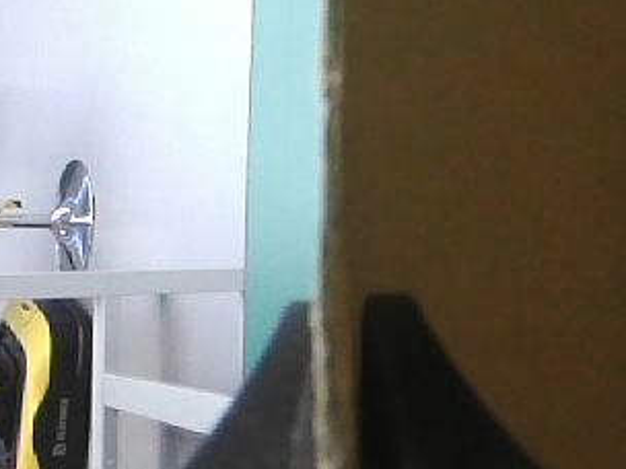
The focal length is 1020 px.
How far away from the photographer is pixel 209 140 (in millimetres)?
2475

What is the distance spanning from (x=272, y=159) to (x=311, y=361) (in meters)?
0.554

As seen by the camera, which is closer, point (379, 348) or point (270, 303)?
point (379, 348)

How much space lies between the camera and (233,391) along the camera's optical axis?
2.280m

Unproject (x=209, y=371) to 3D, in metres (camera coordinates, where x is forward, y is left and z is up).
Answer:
(2.393, 0.236, -0.308)

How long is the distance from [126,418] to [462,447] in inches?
113.09

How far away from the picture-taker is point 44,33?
12.062ft

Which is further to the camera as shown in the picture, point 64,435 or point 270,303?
point 64,435

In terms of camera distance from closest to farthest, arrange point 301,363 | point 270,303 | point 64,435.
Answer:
point 301,363
point 270,303
point 64,435

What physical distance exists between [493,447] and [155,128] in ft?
8.972

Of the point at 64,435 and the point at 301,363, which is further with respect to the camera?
the point at 64,435

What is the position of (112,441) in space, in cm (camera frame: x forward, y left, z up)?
(276.2, 52.0, -53.0)

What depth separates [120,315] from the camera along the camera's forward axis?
9.405ft

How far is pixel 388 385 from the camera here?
0.096 meters

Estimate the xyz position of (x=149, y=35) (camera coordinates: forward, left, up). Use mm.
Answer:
(2832, 461, 558)

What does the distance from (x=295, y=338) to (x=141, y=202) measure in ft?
9.089

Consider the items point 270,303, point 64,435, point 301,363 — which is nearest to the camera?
point 301,363

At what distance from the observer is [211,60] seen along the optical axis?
2479 mm

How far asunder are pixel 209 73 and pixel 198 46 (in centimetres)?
10.8

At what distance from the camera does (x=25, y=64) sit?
12.707 feet

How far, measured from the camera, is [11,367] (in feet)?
10.456

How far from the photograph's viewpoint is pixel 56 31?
11.668 feet

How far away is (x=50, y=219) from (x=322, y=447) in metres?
3.484
